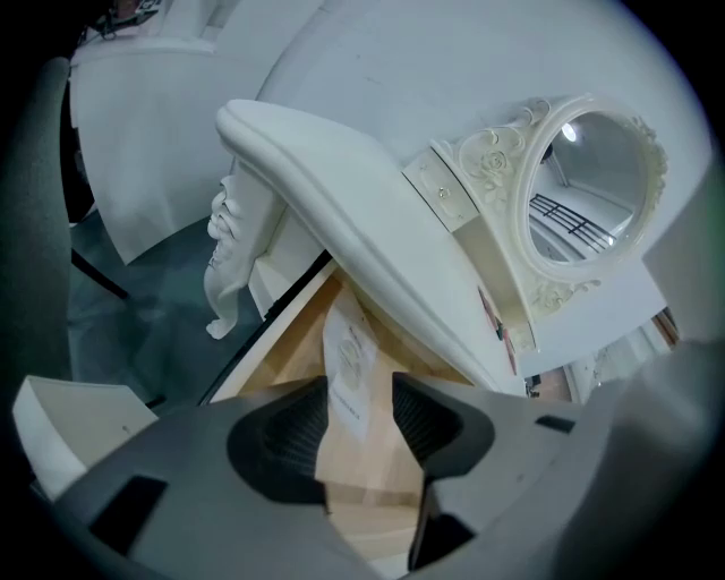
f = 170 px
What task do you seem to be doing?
Handling something in a drawer
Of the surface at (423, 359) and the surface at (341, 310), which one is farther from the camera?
surface at (423, 359)
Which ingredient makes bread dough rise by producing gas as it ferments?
Yeast
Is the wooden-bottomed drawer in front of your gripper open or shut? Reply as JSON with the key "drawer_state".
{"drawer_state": "open"}
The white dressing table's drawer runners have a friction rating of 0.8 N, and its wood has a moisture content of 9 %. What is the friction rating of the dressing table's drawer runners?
0.8 N
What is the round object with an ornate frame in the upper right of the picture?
It is a mirror.
